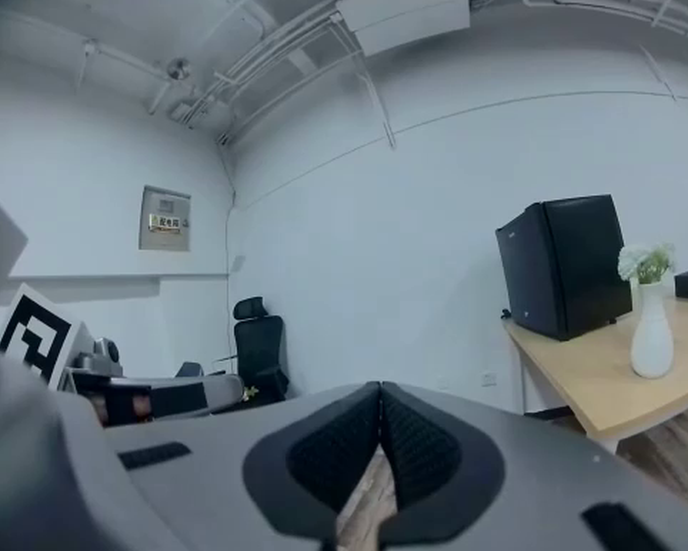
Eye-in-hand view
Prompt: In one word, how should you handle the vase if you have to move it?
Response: Gently

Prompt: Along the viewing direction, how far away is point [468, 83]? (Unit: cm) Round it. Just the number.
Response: 111

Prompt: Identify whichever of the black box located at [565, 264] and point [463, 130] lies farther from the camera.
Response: point [463, 130]

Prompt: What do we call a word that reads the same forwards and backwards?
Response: A word that reads the same forwards and backwards is called a palindrome.

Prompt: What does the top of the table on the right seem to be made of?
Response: Light-coloured wood

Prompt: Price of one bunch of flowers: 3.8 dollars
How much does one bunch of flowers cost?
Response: 3.8 dollars

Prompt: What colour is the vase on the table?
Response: The vase on the table is white.

